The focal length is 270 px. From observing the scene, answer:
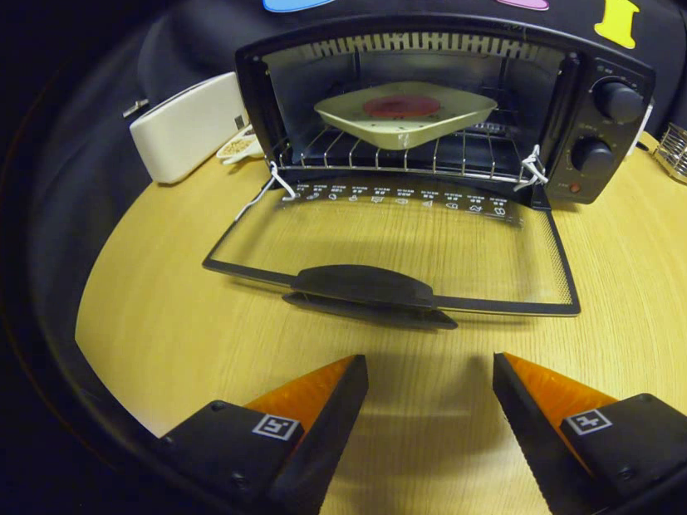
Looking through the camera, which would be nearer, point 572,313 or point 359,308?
point 572,313

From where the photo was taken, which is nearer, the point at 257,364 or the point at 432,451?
the point at 432,451

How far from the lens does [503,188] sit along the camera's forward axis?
17.7 centimetres

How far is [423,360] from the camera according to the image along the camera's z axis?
6.31 inches

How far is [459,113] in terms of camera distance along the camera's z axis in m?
0.196

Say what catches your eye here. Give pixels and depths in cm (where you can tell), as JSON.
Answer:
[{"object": "wire rack", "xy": [401, 155]}, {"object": "black toaster oven", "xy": [444, 113], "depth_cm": 19.9}, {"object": "pale square plate", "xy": [404, 113], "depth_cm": 20.6}]

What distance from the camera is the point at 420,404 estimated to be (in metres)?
0.142

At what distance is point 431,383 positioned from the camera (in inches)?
5.89

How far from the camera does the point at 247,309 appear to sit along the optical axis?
21.5 centimetres

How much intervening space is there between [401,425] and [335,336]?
83 mm

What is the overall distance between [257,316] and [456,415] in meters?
0.166

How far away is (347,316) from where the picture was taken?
0.190m

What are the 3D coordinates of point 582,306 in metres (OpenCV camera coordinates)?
(0.176, 0.046, 0.144)

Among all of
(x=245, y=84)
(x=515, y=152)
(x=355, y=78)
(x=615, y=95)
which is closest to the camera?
(x=615, y=95)

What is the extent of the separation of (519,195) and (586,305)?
0.118m

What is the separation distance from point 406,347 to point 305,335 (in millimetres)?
73

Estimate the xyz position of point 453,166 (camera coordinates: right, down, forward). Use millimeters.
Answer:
(89, -89, 204)

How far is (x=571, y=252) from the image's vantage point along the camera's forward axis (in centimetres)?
17.5
